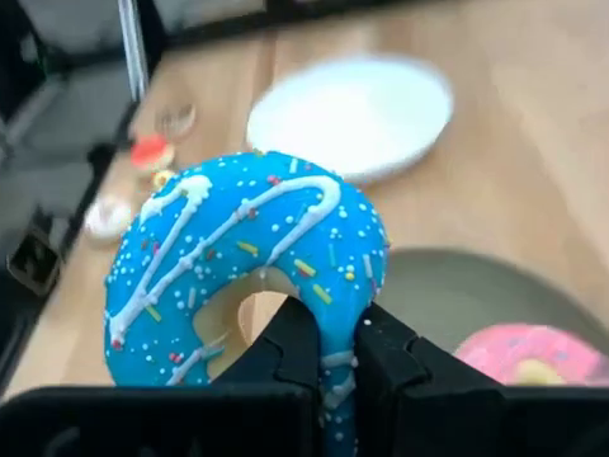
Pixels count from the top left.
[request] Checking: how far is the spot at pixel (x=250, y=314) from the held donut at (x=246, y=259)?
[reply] That's roughly 20.6 cm.
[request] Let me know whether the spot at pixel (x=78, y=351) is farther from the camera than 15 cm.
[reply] Yes
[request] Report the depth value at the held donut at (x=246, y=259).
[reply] It's 9.0 cm away.
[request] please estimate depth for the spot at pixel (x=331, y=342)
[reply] Approximately 8.0 cm.
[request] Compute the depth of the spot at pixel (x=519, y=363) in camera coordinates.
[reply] It's 20.4 cm away.
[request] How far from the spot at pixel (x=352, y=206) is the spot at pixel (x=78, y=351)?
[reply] It's about 28.3 cm.
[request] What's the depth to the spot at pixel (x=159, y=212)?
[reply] 9.4 cm, roughly.
